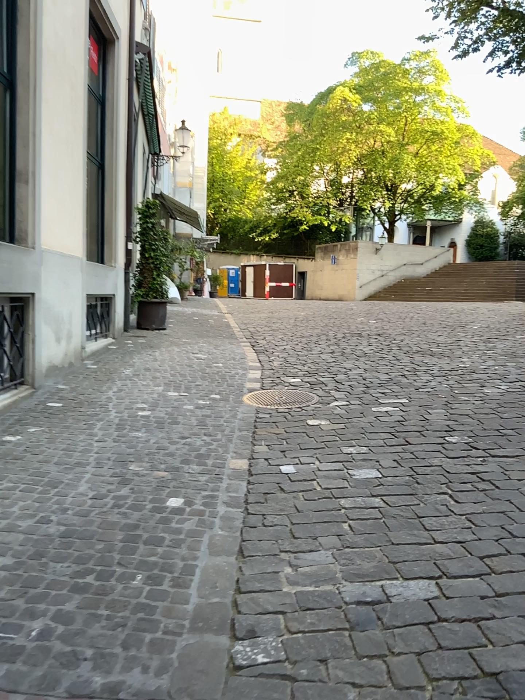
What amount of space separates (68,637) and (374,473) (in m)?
2.09

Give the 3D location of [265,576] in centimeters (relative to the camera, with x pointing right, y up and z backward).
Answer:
(2, -96, -238)

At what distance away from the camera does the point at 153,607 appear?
2154 millimetres

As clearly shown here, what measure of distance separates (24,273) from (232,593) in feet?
10.8

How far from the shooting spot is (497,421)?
461 centimetres

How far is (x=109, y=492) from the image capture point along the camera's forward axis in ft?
10.3

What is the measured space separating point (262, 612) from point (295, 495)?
1090 mm

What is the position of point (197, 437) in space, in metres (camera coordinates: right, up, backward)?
(-0.46, -0.67, -4.12)

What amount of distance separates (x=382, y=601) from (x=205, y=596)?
2.23 feet

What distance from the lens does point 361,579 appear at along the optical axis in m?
2.37

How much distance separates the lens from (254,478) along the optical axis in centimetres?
342

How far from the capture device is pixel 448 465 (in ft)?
12.2

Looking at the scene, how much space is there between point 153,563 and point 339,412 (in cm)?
265

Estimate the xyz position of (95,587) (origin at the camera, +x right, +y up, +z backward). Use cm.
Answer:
(-64, -95, -226)

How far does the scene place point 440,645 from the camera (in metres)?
2.00

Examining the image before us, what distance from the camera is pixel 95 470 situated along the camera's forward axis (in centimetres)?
346

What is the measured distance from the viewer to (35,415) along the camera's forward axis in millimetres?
4484
